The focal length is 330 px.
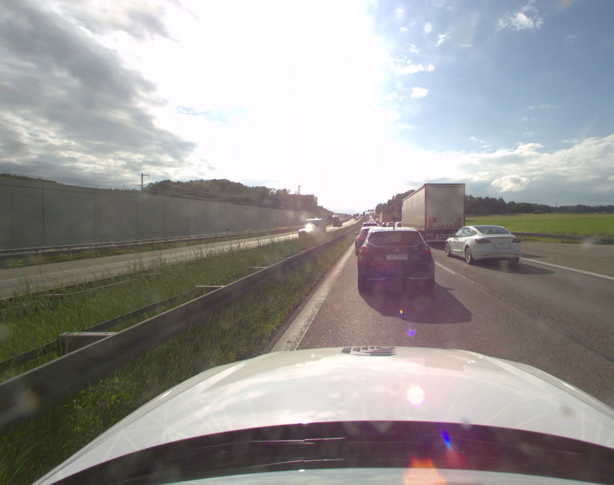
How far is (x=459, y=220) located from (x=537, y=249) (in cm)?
471

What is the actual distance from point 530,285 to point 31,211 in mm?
32952

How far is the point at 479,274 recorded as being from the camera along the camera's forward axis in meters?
8.80

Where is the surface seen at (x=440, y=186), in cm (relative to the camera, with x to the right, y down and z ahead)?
(853, -345, 1946)

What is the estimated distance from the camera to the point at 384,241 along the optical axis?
23.3 feet

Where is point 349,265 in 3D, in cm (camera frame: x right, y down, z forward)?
(169, 84, 1229)

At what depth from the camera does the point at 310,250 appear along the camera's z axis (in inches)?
438

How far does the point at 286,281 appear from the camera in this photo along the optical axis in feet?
23.5

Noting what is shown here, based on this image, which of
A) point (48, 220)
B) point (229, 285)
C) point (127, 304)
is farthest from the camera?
point (48, 220)

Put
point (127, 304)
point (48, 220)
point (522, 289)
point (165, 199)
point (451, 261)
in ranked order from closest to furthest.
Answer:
point (127, 304) < point (522, 289) < point (451, 261) < point (48, 220) < point (165, 199)

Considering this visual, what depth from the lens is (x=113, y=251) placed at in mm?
26980

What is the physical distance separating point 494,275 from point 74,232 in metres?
33.5

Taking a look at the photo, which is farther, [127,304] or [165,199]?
[165,199]

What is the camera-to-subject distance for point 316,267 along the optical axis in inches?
389

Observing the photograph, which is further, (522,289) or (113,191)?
(113,191)

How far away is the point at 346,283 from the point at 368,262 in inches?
36.7

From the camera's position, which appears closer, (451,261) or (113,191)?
(451,261)

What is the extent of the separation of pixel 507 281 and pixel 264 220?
7501 centimetres

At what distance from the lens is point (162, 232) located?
1701 inches

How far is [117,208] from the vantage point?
36.1 metres

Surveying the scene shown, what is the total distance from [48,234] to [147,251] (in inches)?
276

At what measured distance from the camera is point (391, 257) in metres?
6.96

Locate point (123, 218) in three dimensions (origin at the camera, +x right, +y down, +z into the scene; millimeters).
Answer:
(-18034, -2534, 36981)
